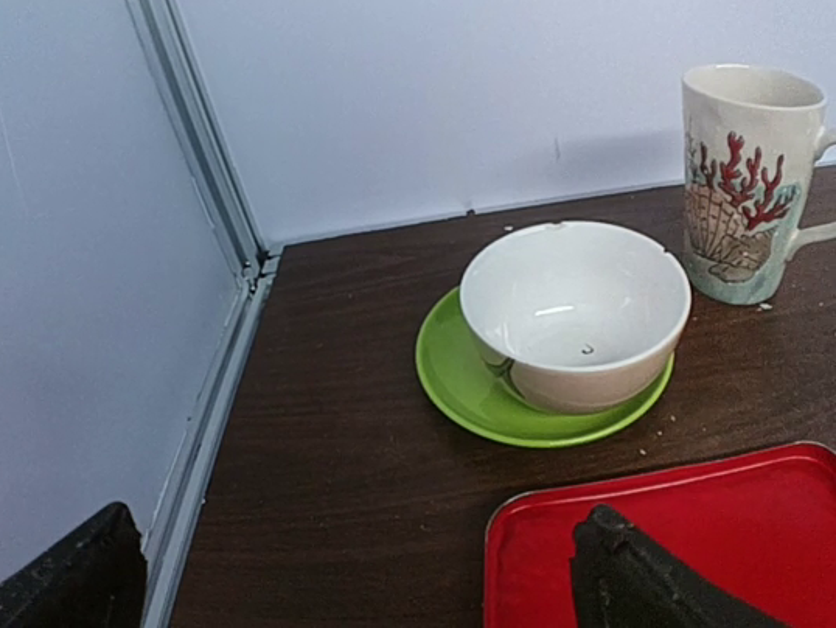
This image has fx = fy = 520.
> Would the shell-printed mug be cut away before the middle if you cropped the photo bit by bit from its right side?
Yes
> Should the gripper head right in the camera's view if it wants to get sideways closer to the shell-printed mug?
Yes
